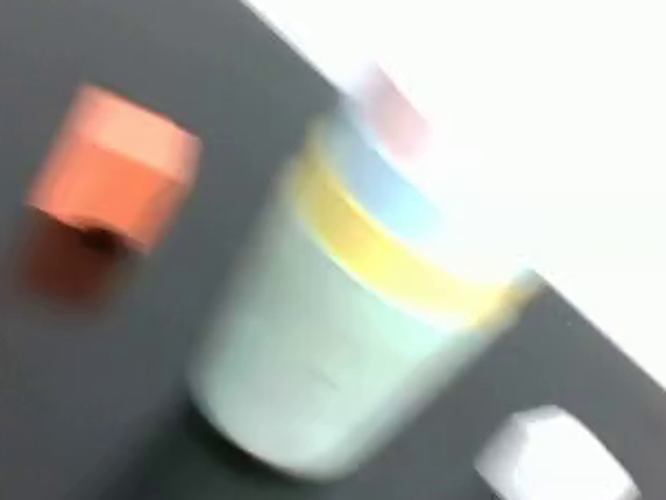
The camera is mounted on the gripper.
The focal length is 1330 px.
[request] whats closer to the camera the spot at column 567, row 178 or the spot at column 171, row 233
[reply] Of the spot at column 567, row 178 and the spot at column 171, row 233, the one in front from the camera's view is the spot at column 171, row 233.
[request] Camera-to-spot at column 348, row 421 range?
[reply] The image puts the spot at column 348, row 421 at a depth of 38.2 centimeters.
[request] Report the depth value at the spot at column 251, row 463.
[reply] The range from the camera to the spot at column 251, row 463 is 39.1 centimeters.
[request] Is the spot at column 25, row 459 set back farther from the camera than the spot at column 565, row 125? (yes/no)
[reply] no
